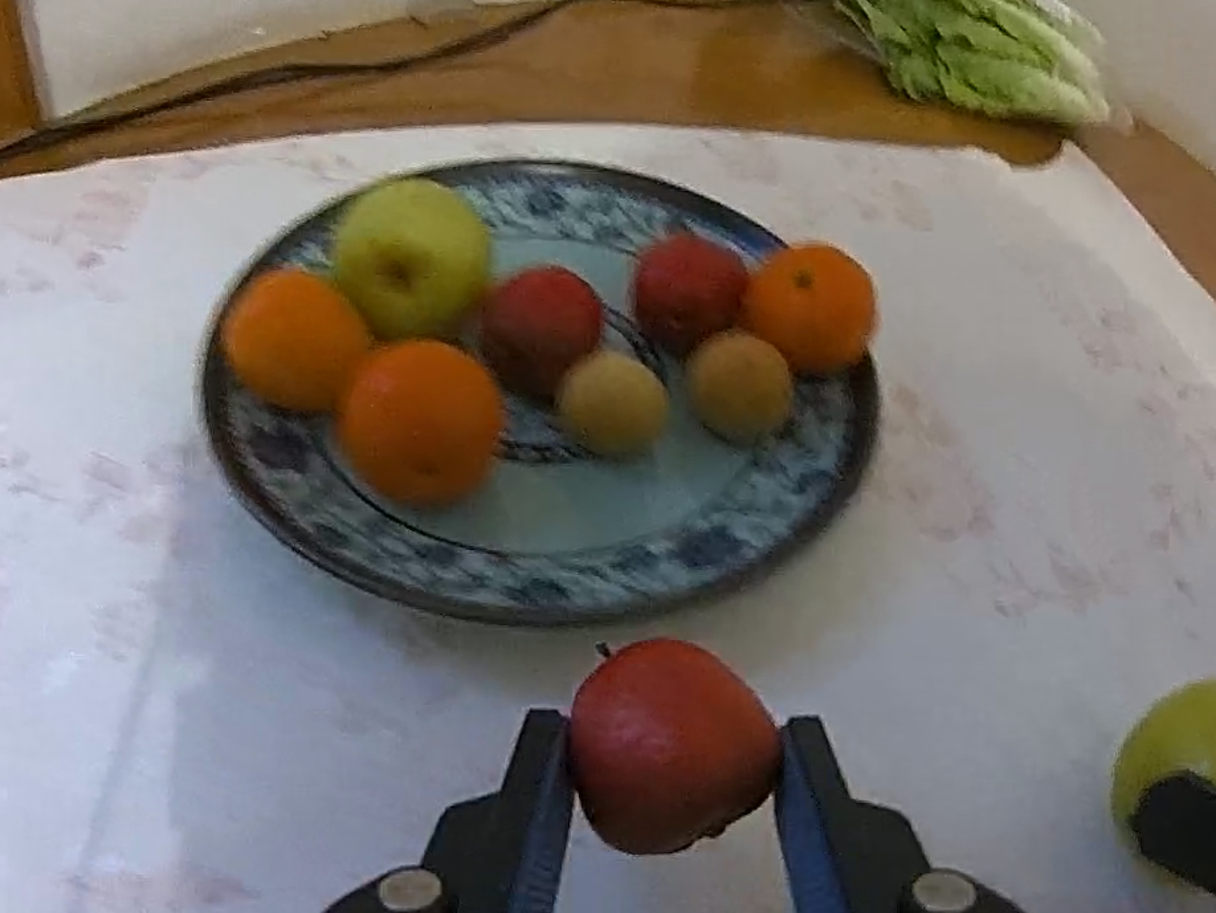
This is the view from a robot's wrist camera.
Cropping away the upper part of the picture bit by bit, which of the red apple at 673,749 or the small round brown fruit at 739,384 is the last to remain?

the red apple

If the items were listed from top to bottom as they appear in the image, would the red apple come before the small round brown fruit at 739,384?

no

